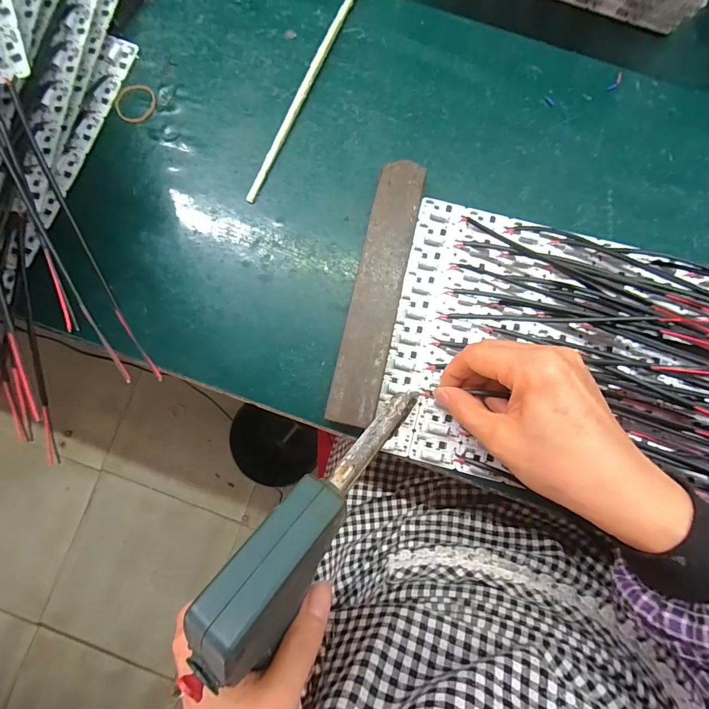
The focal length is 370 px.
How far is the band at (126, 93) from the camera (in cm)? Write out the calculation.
Opposite edges: (114, 104), (157, 104)
Physical size ~ 3.6 cm
Apparent size = 157 - 114 = 43 px
Depth = focal length * physical size / apparent size = 370 * 3.6 / 43 = 31.0 cm
